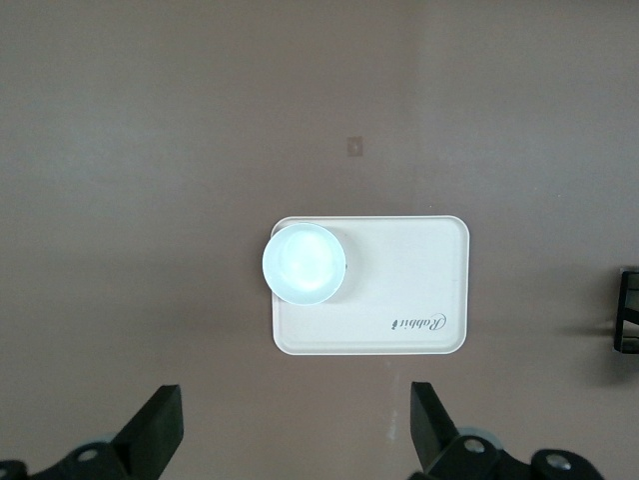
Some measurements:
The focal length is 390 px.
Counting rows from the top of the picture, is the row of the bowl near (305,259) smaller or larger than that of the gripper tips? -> smaller
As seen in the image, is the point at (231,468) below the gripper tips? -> yes
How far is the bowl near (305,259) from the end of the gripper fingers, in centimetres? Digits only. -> 42.6
